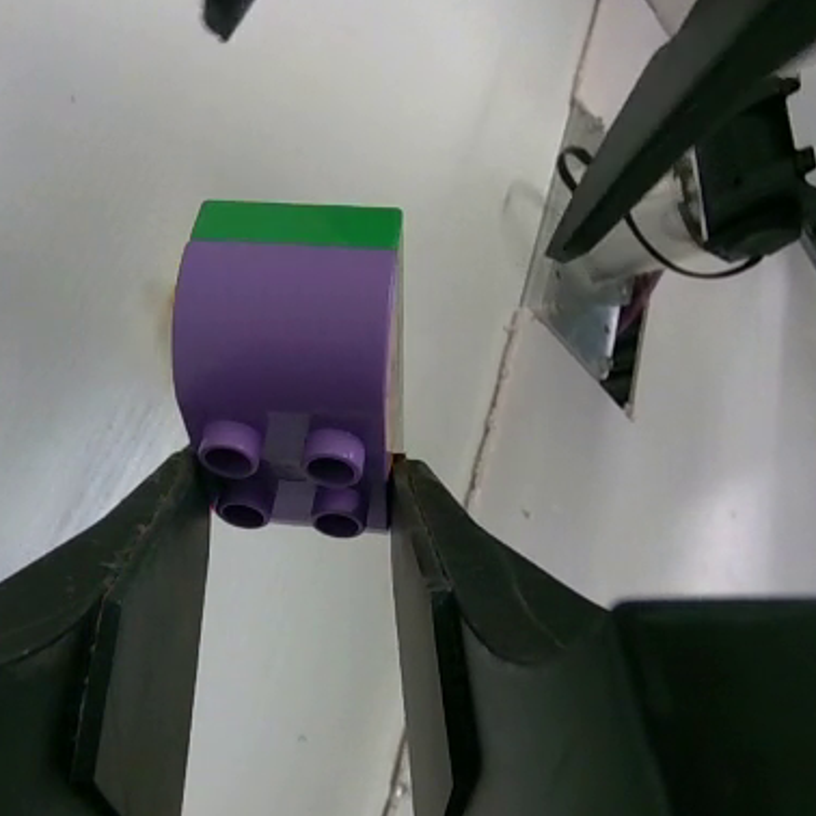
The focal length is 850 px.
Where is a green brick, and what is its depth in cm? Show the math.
Position in the image: (223, 221)
Opposite edges: (197, 220), (400, 228)
Apparent size = sqrt((400 - 197)**2 + (228 - 220)**2) = 203 px
Actual size ~ 3.1 cm
Depth = focal length * actual size / apparent size = 850 * 3.1 / 203 = 13.0 cm
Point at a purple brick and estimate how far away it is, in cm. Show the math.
Position in the image: (283, 329)
Opposite edges: (176, 386), (392, 391)
Apparent size = sqrt((392 - 176)**2 + (391 - 386)**2) = 216 px
Actual size ~ 3.2 cm
Depth = focal length * actual size / apparent size = 850 * 3.2 / 216 = 12.6 cm
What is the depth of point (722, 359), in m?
0.713
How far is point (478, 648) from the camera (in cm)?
6.7
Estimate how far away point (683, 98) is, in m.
0.146
